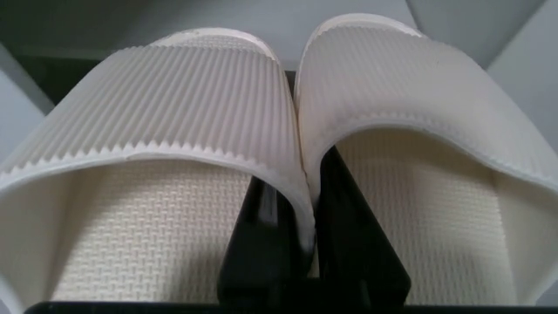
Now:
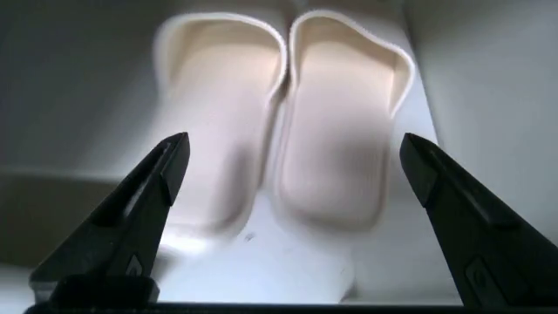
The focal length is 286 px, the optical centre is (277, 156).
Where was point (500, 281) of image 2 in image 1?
on the gripper
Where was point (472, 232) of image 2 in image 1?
on the gripper
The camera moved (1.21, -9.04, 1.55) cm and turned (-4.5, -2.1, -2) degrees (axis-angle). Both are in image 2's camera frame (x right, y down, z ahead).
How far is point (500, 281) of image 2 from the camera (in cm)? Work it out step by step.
In image 1: it moves with the camera, so can't triangulate
Estimated depth ~ 7.1 cm
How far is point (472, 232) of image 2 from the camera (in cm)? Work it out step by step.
In image 1: it moves with the camera, so can't triangulate
Estimated depth ~ 8.1 cm
